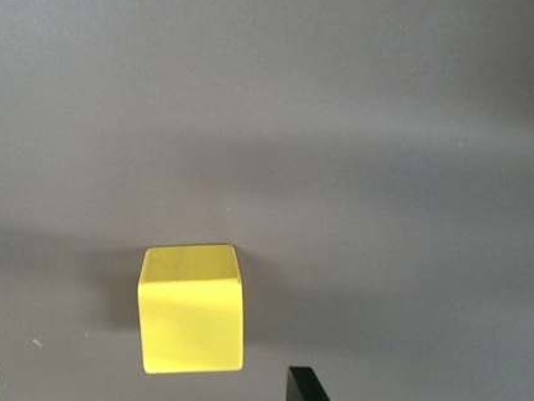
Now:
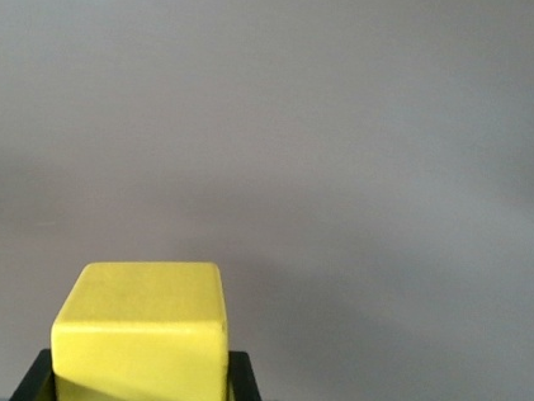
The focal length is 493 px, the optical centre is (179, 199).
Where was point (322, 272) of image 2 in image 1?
[124, 247]
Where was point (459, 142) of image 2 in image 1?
[238, 41]
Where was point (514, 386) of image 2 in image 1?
[406, 330]
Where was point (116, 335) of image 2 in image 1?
moved
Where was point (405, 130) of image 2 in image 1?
[163, 42]
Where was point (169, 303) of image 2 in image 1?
moved
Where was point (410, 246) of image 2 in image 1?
[220, 190]
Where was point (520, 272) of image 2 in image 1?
[369, 188]
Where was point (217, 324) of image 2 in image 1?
moved
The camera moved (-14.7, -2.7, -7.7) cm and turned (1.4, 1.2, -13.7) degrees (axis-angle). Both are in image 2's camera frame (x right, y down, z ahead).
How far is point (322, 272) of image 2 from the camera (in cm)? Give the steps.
Same point in image 1: (124, 247)
Lens distortion: small
With the camera's turn undone = (124, 247) rotated by (-1.4, -1.2, 13.7) degrees = (102, 244)
Disparity in x = 102 − 322 = -220 px
Pixels from centre = 102 − 179 = -77 px
Depth = (focal length × move right − pixels from centre × move ahead) ÷ disparity = (493 × (-14.7) − (-77) × (-7.7)) ÷ (-220) = (-7247.1 − 592.9) ÷ (-220) = -7840 ÷ (-220) = 35.6 cm
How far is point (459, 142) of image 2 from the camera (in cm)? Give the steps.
Same point in image 1: (238, 41)
Lens distortion: small
With the camera's turn undone = (238, 41) rotated by (-1.4, -1.2, 13.7) degrees = (261, 72)
Disparity in x = 261 − 459 = -198 px
Pixels from centre = 261 − 179 = 82 px
Depth = (focal length × move right − pixels from centre × move ahead) ÷ disparity = (493 × (-14.7) − 82 × (-7.7)) ÷ (-198) = (-7247.1 − (-631.4)) ÷ (-198) = -6615.7 ÷ (-198) = 33.4 cm
